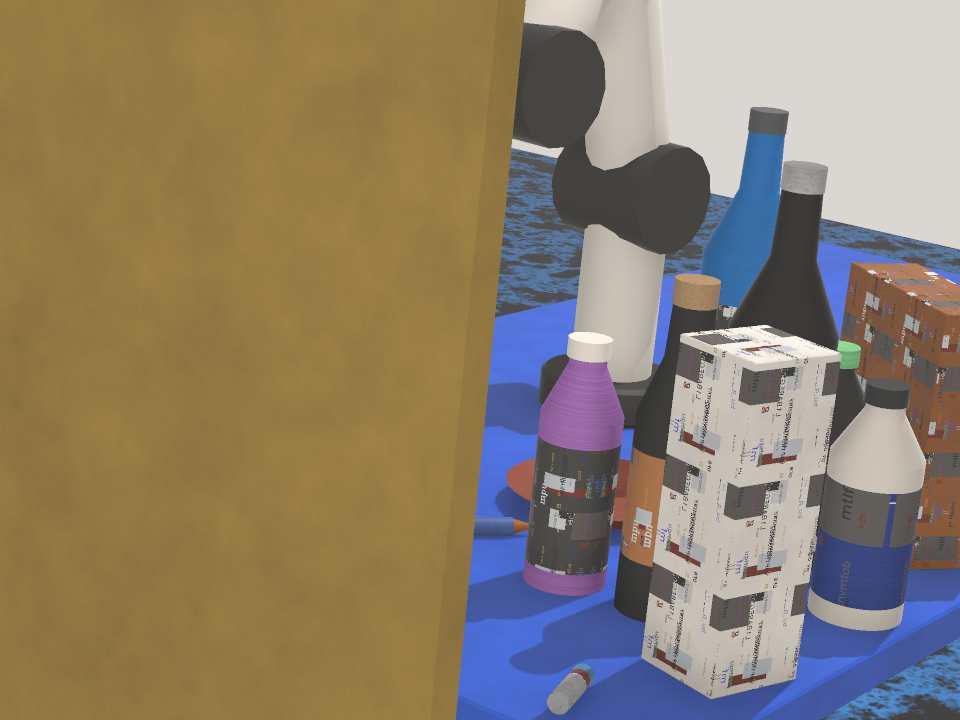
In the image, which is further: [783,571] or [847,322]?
[847,322]

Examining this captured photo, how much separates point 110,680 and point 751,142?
75.1cm

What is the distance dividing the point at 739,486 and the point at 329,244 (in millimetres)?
389

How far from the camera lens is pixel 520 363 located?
2027 millimetres

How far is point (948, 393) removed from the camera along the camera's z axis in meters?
1.55

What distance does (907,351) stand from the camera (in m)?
1.58

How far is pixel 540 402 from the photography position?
1.90m

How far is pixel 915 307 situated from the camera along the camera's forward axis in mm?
1573

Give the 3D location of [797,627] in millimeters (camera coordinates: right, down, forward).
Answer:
(200, 168, 1356)

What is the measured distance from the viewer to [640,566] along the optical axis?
1431 mm

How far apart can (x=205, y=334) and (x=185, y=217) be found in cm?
5.8

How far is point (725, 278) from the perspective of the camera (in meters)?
1.68

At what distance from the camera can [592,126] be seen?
1812 millimetres

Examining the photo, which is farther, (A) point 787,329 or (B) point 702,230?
(B) point 702,230

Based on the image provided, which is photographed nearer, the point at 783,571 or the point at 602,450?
the point at 783,571

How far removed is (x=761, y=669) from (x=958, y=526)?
0.30 m

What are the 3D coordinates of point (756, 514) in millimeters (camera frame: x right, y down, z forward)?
(168, 94, 1305)
